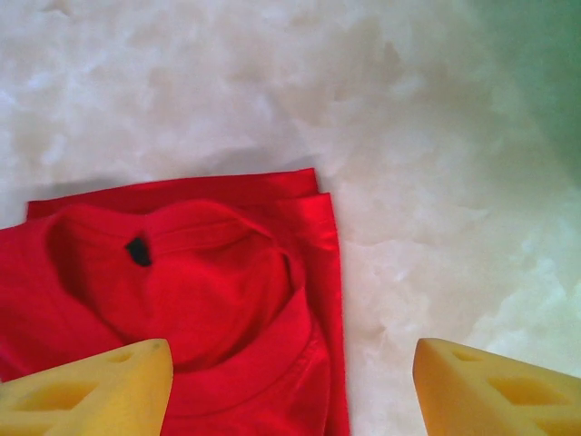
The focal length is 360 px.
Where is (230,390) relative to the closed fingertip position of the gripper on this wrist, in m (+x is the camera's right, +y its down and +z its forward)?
(-0.029, 0.043, 0.073)

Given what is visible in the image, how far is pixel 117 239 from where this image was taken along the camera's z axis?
0.204 meters

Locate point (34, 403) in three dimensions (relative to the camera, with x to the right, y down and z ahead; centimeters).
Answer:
(-4.7, 3.3, 6.4)

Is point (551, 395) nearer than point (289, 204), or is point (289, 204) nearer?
point (551, 395)

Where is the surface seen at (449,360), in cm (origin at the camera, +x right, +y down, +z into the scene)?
(3.4, 3.0, 7.6)

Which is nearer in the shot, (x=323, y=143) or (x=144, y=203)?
(x=323, y=143)

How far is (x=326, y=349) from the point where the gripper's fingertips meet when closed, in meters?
0.088

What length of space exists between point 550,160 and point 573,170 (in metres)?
0.010

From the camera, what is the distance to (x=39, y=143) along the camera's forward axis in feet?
0.835

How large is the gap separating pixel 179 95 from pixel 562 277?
0.231 meters

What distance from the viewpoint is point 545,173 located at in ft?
0.549

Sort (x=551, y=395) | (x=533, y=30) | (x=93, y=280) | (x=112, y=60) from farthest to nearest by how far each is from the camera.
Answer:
(x=112, y=60) > (x=93, y=280) > (x=533, y=30) > (x=551, y=395)

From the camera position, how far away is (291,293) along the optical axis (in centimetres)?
17.1

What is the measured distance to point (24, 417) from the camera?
0.188 ft

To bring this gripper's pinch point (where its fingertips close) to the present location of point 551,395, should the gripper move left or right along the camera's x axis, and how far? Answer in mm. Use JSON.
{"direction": "right", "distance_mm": 48}

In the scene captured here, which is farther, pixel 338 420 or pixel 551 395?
pixel 338 420

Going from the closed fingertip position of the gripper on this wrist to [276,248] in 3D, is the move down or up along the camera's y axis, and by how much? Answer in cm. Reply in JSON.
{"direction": "up", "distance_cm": 2.2}

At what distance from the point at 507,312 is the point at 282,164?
5.36 inches

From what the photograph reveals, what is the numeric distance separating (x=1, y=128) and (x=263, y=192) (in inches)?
8.65

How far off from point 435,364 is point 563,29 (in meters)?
0.179

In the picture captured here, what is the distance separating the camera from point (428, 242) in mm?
180

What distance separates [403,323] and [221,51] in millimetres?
189

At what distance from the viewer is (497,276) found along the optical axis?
17.1cm

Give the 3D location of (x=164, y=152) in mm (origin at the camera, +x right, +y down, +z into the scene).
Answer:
(-80, -44, 225)

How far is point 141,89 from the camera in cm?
23.2

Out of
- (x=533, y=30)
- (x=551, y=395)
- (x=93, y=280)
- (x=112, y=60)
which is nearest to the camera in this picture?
(x=551, y=395)

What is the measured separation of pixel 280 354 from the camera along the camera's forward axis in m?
0.166
